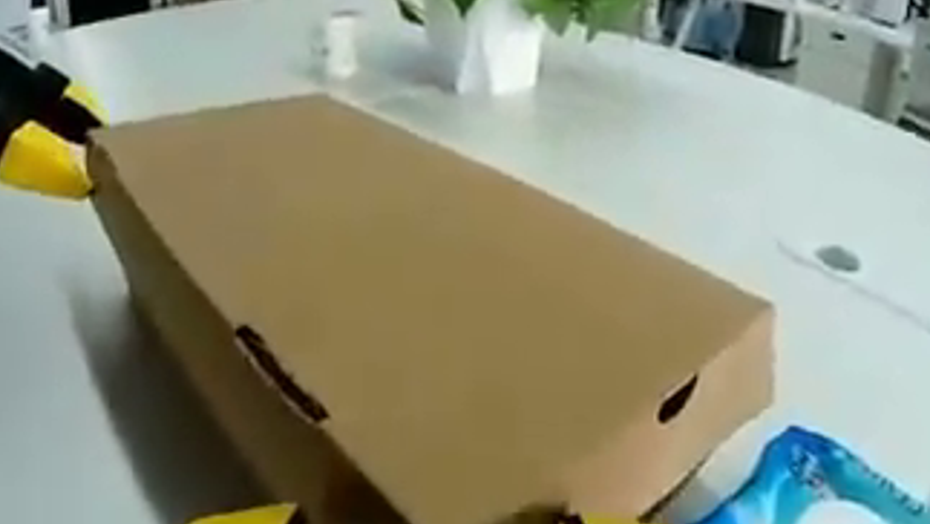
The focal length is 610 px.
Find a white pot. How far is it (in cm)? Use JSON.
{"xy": [488, 50], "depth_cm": 68.0}
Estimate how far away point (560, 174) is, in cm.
51.1
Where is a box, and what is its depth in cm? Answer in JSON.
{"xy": [450, 364], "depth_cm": 13.3}
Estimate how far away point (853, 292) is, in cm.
35.6
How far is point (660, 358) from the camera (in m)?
0.138
